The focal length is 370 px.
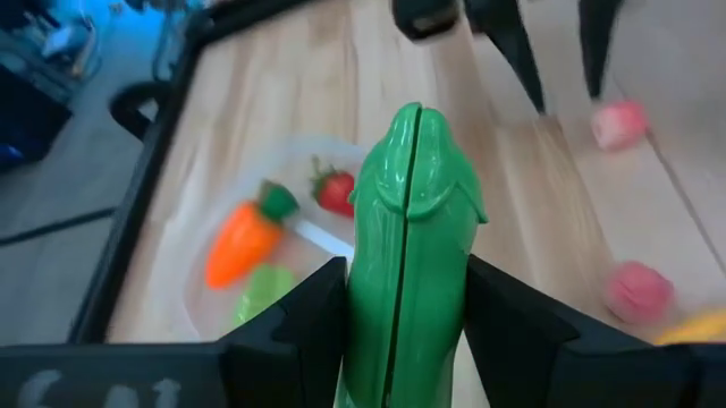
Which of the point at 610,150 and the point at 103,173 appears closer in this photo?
the point at 610,150

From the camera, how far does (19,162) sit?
102.31 inches

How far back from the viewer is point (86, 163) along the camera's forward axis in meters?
2.279

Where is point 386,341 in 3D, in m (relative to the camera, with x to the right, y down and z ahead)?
(0.004, 0.030, 0.084)

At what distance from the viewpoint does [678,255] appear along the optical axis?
191mm

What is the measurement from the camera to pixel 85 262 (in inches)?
70.15

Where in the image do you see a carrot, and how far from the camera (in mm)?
(239, 243), 267 mm

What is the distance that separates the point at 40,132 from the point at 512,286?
3428 millimetres

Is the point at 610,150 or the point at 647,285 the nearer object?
the point at 647,285

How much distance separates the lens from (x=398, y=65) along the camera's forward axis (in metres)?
0.354

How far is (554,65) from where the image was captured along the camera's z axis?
28.3 cm

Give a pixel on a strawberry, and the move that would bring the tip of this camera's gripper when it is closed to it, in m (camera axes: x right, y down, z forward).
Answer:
[331,192], offset (-0.035, -0.031, 0.153)

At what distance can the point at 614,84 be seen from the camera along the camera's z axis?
25.5cm

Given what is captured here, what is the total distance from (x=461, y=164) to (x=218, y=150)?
0.363m

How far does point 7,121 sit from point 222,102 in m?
2.948

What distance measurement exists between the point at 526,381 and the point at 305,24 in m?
0.484

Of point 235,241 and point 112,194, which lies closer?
point 235,241

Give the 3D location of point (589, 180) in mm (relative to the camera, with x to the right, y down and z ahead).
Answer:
(139, -17, 228)

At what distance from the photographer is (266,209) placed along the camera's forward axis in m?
0.276
